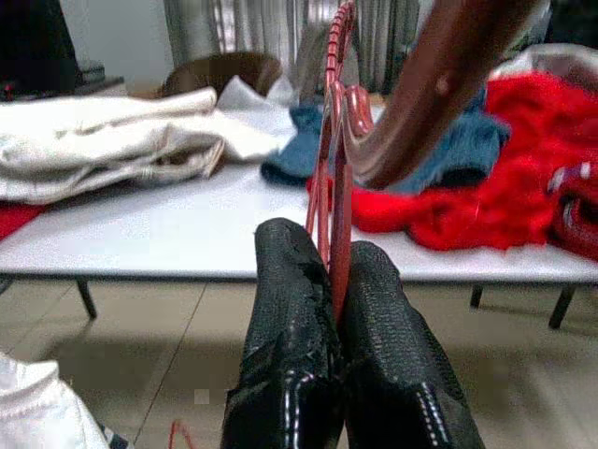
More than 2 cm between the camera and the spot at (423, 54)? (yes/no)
yes

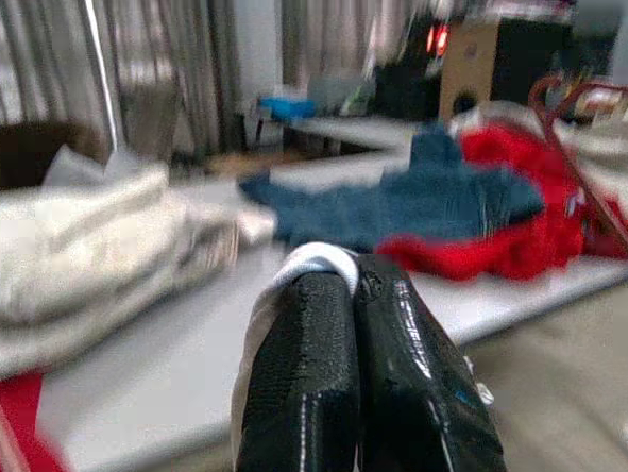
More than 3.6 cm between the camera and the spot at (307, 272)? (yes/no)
yes

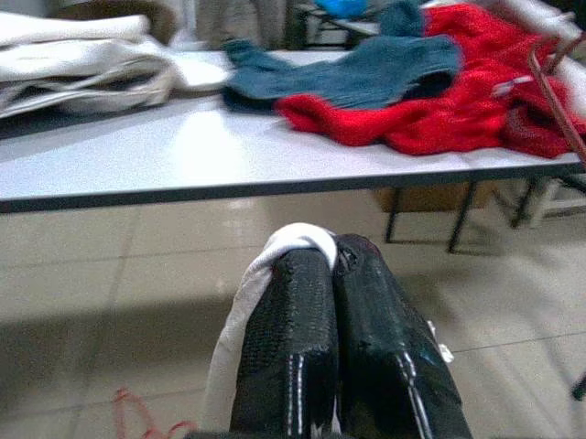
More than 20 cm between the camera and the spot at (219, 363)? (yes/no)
no

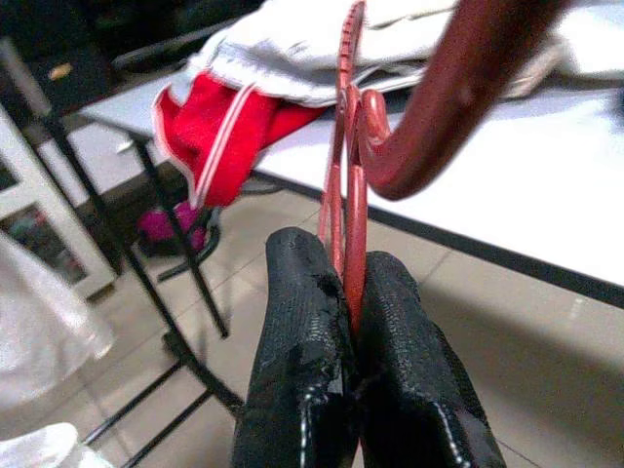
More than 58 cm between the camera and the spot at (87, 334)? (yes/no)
yes

